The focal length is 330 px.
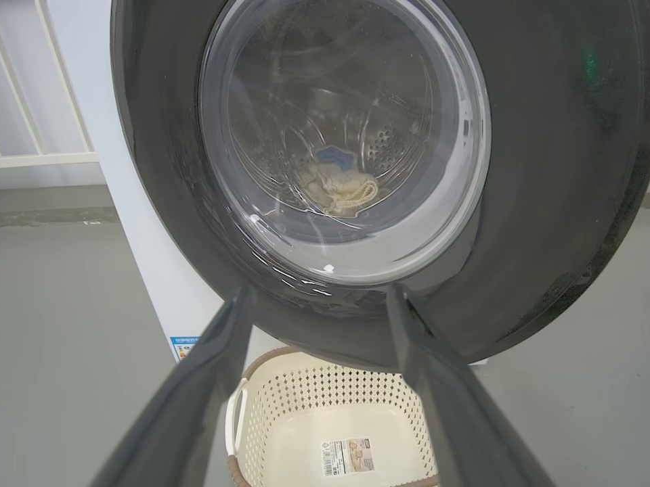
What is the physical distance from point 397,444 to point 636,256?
38.92 inches

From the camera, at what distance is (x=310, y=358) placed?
1.763 feet

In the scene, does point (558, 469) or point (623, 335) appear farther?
point (623, 335)

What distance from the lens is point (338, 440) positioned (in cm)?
53.2

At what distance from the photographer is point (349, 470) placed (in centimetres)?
49.1

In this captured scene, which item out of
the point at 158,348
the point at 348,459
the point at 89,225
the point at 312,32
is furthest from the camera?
the point at 89,225

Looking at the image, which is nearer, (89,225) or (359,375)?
(359,375)

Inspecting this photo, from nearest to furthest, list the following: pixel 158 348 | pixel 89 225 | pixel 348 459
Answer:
pixel 348 459 → pixel 158 348 → pixel 89 225

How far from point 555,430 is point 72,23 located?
33.76 inches

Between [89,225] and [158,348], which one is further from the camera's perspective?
[89,225]

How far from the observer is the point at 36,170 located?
1.131 metres

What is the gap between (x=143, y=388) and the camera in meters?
0.616

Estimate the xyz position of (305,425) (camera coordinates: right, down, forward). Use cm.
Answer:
(-3.3, 30.6, 55.8)

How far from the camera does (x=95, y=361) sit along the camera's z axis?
68.1 centimetres

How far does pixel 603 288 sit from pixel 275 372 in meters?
0.867

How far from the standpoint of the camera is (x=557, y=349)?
67.9cm

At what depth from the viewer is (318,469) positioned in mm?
496

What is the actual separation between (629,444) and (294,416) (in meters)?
0.543

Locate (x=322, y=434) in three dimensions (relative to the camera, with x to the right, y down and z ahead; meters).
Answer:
(-0.005, 0.312, 0.543)

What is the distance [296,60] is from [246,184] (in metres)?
0.164

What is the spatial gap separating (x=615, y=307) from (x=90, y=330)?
124.0 cm

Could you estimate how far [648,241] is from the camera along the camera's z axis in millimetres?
1041

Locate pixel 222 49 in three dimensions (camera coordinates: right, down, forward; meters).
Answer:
(-0.112, -0.211, 0.352)
